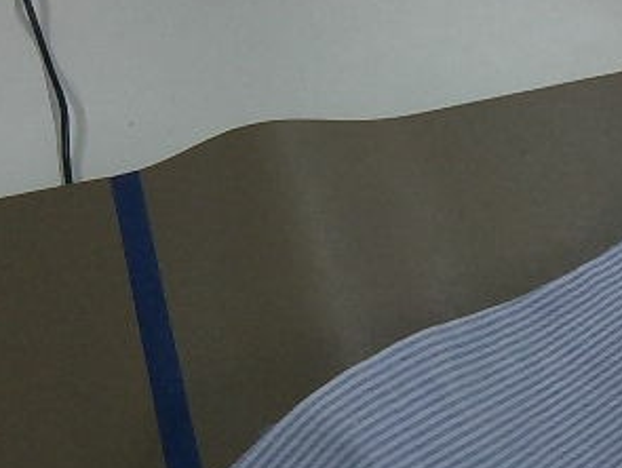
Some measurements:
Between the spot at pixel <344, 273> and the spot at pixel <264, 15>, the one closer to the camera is the spot at pixel <344, 273>.
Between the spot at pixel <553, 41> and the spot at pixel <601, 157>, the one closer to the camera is the spot at pixel <601, 157>.
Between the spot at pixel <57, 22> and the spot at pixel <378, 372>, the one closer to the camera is the spot at pixel <378, 372>.
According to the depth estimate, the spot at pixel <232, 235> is 33.4 cm from the camera.
